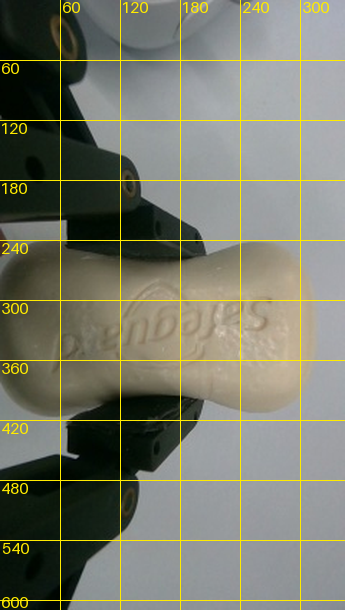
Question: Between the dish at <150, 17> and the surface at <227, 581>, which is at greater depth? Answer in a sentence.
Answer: The surface at <227, 581> sits farther back.

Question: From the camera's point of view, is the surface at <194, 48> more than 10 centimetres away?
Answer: Yes.

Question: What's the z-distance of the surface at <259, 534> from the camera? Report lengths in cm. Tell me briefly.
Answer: About 21.9 centimetres.

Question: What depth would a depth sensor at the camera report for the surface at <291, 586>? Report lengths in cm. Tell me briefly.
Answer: Roughly 22.7 centimetres.

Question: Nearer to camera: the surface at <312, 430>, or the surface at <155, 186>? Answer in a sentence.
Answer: The surface at <155, 186> is nearer the lens.

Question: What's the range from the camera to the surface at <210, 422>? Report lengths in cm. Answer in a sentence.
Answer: The camera is 20.8 centimetres from the surface at <210, 422>.

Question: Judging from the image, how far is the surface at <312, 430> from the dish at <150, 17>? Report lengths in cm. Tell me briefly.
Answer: Just about 26.4 centimetres.

